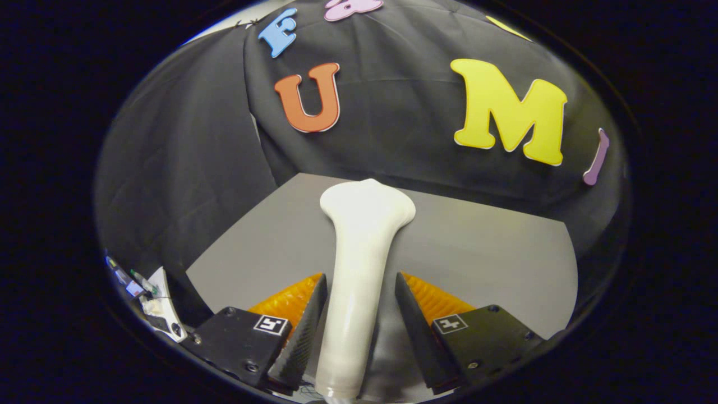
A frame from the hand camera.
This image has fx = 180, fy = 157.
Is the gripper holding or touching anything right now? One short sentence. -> A smooth, pale, long-handled object is between the fingers, but I can't tell if they're actually gripping it.
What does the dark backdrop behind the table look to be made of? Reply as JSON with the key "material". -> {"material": "fabric"}
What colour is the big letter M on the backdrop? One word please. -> Yellow
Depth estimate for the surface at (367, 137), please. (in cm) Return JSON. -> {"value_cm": 53.7}
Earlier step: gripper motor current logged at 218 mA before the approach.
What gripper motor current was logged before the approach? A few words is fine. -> 218 mA
